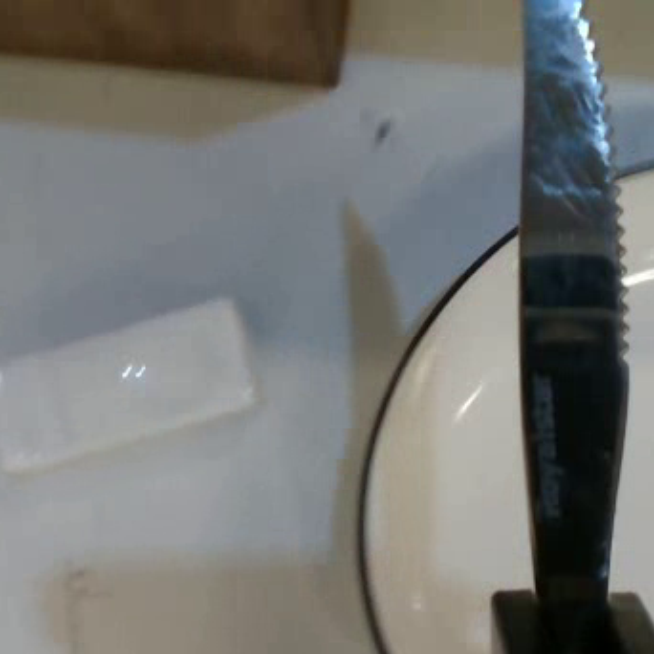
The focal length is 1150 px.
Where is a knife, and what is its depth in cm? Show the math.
Position in the image: (574, 368)
Endpoints: (520, 328), (623, 326)
Span in pixels = sqrt((623 - 520)**2 + (328 - 326)**2) = 103 px
True span ~ 1.4 cm
Distance from the camera = focal length * true span / span in pixels = 1150 * 1.4 / 103 = 15.6 cm
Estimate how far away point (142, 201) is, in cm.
33.1
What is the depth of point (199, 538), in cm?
33.2
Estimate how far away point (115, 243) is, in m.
0.33
